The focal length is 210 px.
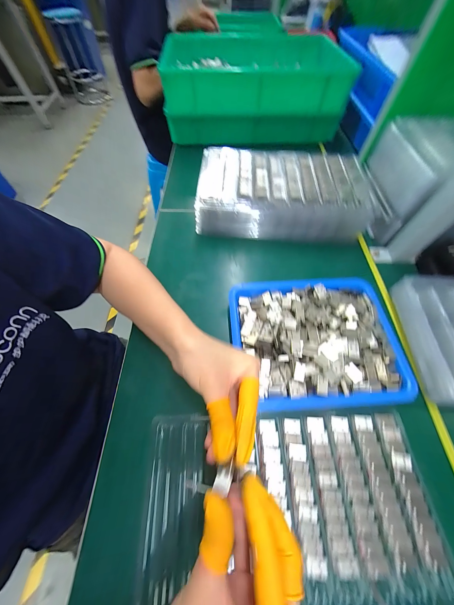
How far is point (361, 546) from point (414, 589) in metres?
0.05

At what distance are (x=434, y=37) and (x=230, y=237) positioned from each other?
385mm

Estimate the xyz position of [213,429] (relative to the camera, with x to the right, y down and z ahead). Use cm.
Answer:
(-1.0, 10.0, 16.5)

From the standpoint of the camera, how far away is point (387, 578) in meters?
0.19

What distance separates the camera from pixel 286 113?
0.51 metres

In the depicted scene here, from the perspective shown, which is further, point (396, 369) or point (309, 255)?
point (309, 255)

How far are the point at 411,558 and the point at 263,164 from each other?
0.54 metres

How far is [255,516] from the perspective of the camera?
0.448 feet

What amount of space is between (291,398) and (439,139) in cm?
51.2

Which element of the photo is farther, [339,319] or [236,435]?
[339,319]

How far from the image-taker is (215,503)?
0.13 m

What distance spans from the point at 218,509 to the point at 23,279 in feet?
0.79

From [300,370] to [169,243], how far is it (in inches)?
12.24

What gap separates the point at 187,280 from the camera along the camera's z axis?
36.2 centimetres

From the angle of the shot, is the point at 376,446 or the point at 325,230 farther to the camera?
the point at 325,230

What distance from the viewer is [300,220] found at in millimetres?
367

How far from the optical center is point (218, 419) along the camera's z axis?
0.17 meters

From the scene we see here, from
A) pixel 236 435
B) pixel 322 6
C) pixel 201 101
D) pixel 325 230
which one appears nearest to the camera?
pixel 236 435

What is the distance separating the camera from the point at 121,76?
33.96 inches

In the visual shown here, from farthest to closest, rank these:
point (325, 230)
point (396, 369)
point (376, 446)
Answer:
point (325, 230)
point (396, 369)
point (376, 446)

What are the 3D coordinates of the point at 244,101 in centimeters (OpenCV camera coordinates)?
(4.0, -44.7, 48.7)

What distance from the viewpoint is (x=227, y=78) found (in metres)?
0.45

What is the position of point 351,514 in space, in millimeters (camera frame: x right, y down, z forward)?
(125, 212, 208)
